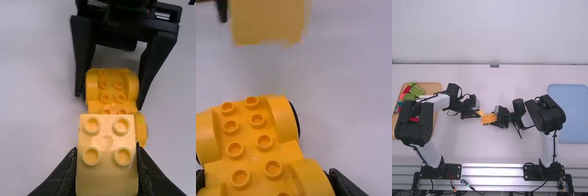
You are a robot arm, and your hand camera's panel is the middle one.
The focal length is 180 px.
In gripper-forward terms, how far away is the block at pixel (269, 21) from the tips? Around 0.017 metres
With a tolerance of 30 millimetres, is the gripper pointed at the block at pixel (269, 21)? No
